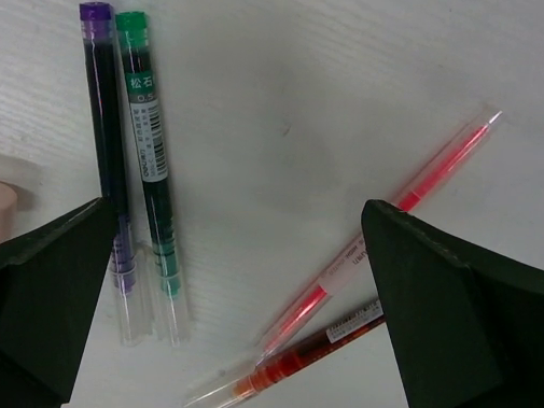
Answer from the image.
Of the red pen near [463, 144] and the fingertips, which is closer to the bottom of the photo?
The fingertips
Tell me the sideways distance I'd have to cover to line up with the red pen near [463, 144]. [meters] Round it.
0.09 m to the right
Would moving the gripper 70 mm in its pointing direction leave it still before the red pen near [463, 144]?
No
